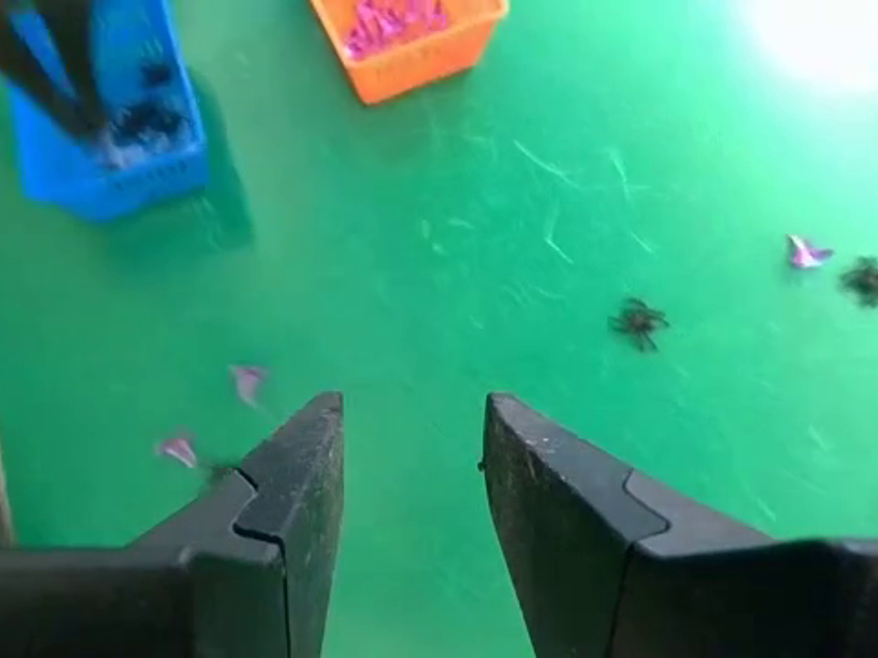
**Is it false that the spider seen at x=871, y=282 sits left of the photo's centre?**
Yes

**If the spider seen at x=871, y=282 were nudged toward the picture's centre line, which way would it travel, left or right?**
Left

